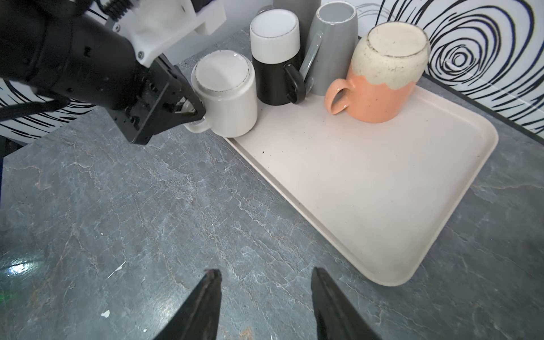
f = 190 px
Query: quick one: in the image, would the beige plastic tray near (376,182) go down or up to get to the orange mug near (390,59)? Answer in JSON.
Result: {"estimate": "up"}
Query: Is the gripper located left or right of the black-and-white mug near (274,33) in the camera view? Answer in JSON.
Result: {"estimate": "left"}
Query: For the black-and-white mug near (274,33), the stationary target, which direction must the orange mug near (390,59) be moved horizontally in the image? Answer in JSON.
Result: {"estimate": "left"}
